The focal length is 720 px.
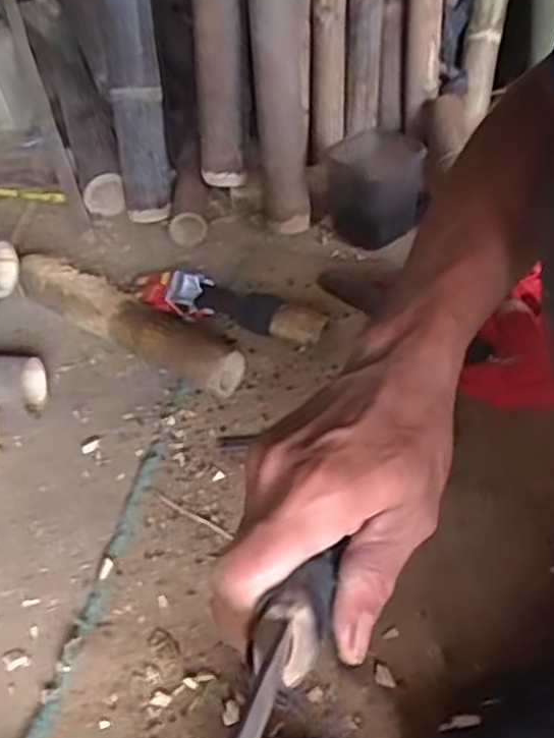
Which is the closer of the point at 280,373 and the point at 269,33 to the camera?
the point at 280,373

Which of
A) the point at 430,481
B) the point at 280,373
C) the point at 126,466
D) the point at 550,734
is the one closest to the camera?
the point at 430,481

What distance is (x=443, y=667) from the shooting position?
55.7 cm

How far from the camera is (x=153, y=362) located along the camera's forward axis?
32.41 inches

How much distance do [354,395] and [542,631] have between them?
1.169 feet

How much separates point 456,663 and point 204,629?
205 mm

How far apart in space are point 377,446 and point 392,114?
959 millimetres

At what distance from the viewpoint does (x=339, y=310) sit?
0.897m

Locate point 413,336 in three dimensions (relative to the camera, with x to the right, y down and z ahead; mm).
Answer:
(66, -16, 353)

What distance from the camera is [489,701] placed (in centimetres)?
49.4

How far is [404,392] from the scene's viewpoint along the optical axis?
33.1 centimetres

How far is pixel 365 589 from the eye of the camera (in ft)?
0.943

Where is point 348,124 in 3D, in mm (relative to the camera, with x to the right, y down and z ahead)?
(112, -382, 1137)

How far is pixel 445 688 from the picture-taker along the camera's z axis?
54.6 centimetres

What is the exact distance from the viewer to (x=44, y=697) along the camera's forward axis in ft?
1.837

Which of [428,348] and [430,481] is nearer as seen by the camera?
[430,481]

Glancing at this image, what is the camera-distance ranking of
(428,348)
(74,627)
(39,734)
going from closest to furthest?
(428,348) → (39,734) → (74,627)

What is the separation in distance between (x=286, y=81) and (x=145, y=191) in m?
0.256

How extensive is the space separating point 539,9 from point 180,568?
1.000 meters

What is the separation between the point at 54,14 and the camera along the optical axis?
1427 millimetres

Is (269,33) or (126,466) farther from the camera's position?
(269,33)

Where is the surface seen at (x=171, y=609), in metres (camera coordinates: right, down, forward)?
(-0.091, 0.208, 0.616)

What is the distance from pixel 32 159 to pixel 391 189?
23.99 inches
